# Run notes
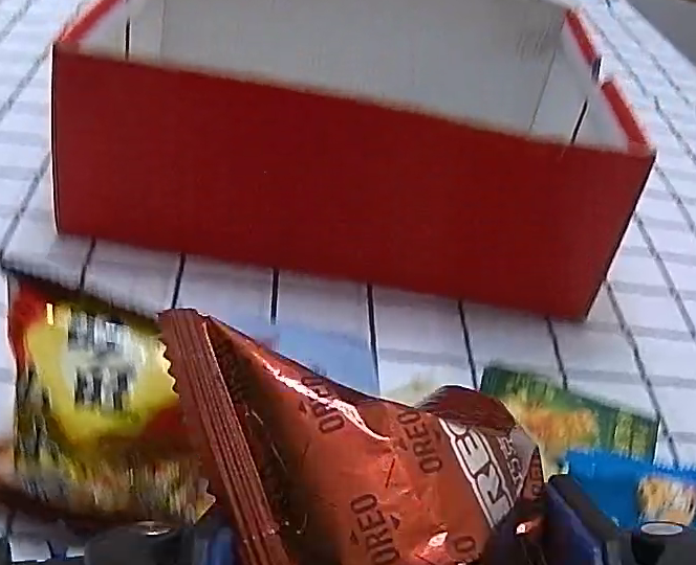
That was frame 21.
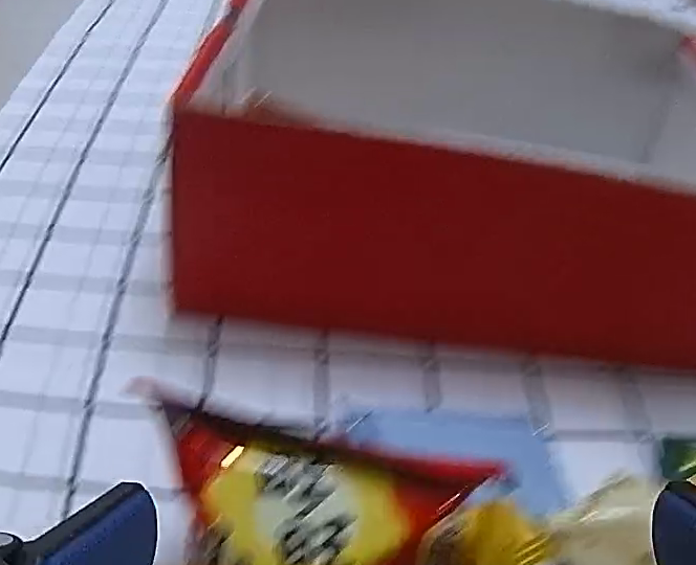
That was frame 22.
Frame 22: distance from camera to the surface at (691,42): 0.446 meters
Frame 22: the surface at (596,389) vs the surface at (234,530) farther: the surface at (596,389)
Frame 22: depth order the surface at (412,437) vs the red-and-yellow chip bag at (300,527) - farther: the surface at (412,437)
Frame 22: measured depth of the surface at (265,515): 0.201 meters
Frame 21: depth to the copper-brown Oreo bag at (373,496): 0.118 meters
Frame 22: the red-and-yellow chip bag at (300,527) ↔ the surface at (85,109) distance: 0.375 meters
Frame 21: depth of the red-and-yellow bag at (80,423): 0.234 meters
